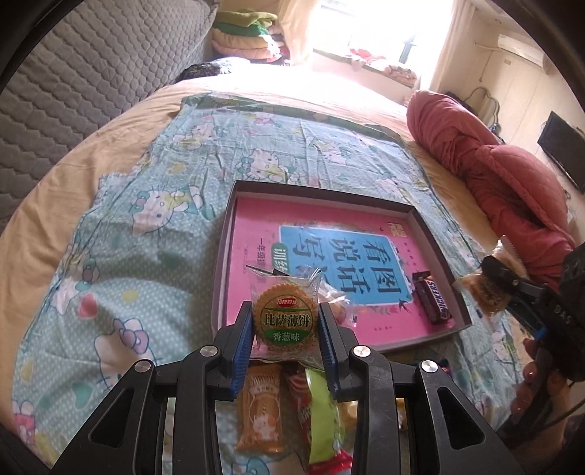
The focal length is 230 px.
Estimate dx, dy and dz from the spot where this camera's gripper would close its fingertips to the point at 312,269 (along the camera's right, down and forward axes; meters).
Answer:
(0.028, -0.014, 0.125)

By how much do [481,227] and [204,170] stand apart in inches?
27.38

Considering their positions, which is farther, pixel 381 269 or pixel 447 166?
pixel 447 166

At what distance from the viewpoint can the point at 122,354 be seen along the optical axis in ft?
0.47

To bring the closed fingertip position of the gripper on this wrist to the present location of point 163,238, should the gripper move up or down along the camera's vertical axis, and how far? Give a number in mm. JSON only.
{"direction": "up", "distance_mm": 48}

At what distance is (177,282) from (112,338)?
93mm

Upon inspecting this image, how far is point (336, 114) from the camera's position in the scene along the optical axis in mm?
648

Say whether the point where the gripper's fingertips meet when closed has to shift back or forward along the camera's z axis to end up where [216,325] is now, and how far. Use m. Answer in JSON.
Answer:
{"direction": "forward", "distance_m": 0.039}

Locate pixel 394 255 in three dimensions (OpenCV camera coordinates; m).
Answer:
(0.153, 0.007, 0.299)

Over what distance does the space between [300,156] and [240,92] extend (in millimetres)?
458

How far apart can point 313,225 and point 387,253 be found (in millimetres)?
112

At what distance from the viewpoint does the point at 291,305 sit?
107 mm

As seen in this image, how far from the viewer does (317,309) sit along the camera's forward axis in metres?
0.11

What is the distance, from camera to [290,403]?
0.16 metres

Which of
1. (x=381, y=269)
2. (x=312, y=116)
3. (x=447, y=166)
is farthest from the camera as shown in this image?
(x=447, y=166)

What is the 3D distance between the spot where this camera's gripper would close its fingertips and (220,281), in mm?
97

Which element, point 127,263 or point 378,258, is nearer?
point 127,263

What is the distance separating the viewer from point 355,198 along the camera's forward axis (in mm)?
328

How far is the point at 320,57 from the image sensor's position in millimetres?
1868

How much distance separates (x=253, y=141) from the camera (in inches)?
16.47

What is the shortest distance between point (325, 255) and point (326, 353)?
194mm

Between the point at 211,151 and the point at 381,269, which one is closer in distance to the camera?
the point at 381,269

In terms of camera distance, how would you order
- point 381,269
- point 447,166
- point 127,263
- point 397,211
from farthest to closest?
point 447,166 > point 397,211 > point 381,269 > point 127,263

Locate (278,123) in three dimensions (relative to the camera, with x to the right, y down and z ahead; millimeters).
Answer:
(-24, -313, 494)

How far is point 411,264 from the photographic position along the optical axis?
29.4cm

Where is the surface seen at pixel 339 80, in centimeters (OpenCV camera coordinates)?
(34.8, -116.0, 119.4)

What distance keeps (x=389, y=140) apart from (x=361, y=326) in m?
0.64
